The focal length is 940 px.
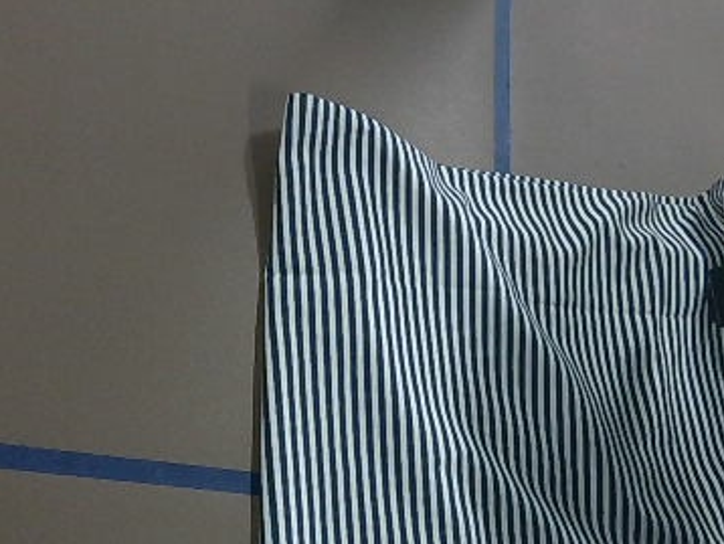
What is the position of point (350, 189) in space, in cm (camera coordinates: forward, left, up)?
(46.6, 0.5, 4.0)

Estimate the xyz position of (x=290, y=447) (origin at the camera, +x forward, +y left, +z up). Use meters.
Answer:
(0.415, 0.032, -0.078)

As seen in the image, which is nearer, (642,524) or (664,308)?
(642,524)

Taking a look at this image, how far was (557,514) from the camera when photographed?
0.449 m

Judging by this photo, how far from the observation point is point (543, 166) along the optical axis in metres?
0.528

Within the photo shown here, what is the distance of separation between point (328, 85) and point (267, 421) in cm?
18.1

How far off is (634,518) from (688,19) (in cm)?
33.0

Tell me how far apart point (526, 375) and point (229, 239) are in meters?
0.161

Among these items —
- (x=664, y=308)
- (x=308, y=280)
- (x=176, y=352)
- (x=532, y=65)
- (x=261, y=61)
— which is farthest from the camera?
(x=532, y=65)

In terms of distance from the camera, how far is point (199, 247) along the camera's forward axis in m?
0.436

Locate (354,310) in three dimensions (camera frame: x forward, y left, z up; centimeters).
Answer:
(44.6, 0.3, -1.8)

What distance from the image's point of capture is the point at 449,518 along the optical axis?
0.426 metres

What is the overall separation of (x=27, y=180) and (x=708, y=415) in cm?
36.4

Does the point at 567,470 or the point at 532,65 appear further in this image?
the point at 532,65

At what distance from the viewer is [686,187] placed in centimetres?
56.1

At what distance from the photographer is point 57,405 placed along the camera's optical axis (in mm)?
389

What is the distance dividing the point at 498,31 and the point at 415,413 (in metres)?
0.238

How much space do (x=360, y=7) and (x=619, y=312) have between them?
216 mm

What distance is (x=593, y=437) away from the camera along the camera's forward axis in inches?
18.30

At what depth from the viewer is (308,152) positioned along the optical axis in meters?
0.464

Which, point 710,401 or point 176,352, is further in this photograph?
point 710,401

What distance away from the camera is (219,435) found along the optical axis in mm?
408

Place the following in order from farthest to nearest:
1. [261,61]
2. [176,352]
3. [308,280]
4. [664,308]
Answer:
[664,308], [261,61], [308,280], [176,352]
